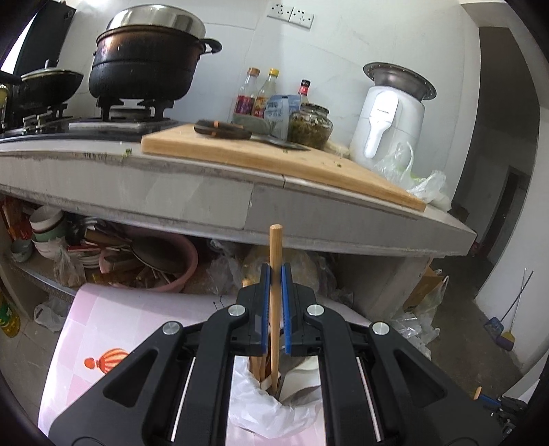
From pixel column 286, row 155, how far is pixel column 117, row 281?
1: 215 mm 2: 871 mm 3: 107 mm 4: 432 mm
4: 432 mm
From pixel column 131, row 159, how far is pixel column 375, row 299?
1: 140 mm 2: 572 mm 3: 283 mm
2: 572 mm
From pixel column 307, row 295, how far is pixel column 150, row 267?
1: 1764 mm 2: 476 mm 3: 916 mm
2: 476 mm
